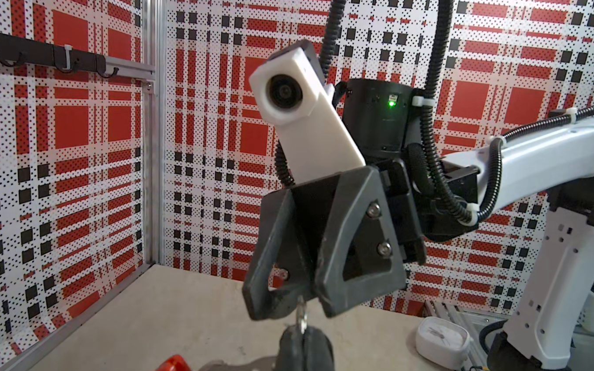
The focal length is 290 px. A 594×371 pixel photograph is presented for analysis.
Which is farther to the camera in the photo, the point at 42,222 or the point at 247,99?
the point at 247,99

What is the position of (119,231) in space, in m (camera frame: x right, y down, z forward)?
(-0.421, 0.100, 0.711)

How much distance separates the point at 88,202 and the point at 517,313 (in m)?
0.776

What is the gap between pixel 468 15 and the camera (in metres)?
0.599

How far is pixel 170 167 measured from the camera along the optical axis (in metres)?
0.780

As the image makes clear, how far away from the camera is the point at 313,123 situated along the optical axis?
18.0cm

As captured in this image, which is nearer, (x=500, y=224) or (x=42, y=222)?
(x=42, y=222)

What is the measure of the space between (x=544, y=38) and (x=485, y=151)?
490 mm

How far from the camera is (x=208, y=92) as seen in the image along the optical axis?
0.719 m

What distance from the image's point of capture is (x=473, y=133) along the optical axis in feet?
2.134

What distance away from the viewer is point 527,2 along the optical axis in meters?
0.579

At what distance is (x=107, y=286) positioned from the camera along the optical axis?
2.290 ft

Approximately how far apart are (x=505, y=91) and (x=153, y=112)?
803 millimetres

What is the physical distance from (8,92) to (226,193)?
0.439 metres

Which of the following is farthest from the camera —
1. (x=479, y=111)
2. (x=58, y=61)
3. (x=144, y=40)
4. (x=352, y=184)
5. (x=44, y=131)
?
(x=144, y=40)

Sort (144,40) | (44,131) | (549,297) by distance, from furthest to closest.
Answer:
(144,40) > (44,131) > (549,297)

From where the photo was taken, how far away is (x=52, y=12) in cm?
46.9

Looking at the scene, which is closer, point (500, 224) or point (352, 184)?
point (352, 184)

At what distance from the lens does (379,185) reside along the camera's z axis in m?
0.164

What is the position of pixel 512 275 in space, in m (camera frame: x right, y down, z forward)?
(0.528, 0.206, 0.717)

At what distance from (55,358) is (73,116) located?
15.19 inches

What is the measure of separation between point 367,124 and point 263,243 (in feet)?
0.467

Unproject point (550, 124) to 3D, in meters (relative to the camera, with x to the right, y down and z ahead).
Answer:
(0.266, -0.060, 0.304)
